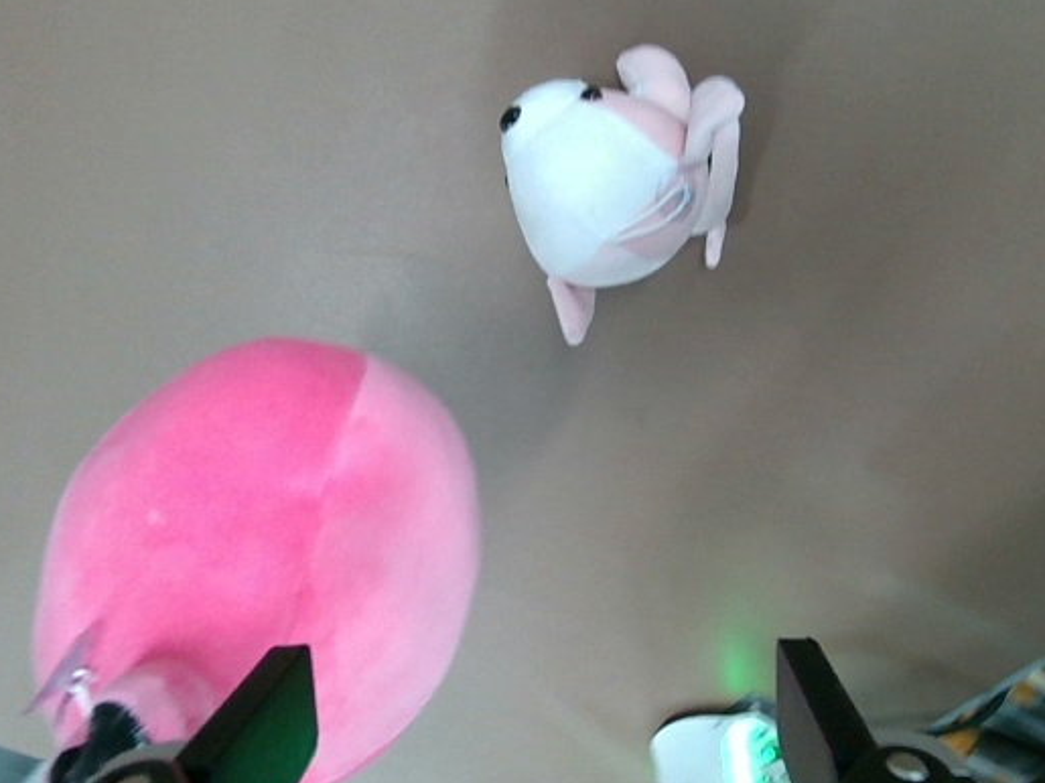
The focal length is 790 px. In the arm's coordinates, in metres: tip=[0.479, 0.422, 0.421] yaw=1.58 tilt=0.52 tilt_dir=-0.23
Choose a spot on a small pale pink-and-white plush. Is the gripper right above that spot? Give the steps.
Small pale pink-and-white plush: at (605, 185)
Going straight down, the gripper lands at: (644, 170)
Gap right in the image ≈ -0.018 m
Gap up in the image ≈ -0.005 m
Image right, in the arm's axes = (cos(yaw), sin(yaw)) = (cos(1.58), sin(1.58)) = (-0.009, 1.000)
Image up, in the arm's axes = (-sin(yaw), cos(yaw)) = (-1.000, -0.009)
Move = gap right × image right + gap up × image up = -0.018 × (-0.009, 1.000) + (-0.005) × (-1.000, -0.009) = (0.005, -0.018) m
Target = tip + move = (0.479, 0.422) + (0.005, -0.018) = (0.484, 0.404) m
Distance to move = √(0.005² + (-0.018)²) = 0.019 m
Lined up (within 0.02 m)? 0.019 < 0.02, so yes
